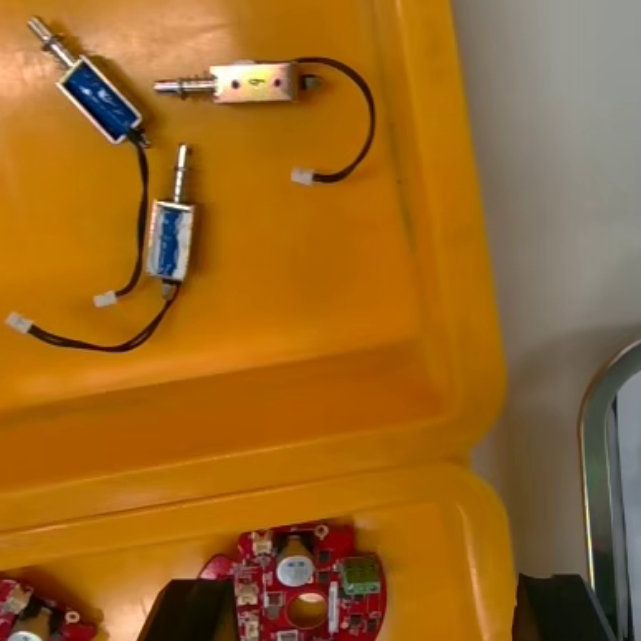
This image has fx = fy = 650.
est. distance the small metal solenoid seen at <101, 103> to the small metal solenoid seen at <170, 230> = 2.0 inches
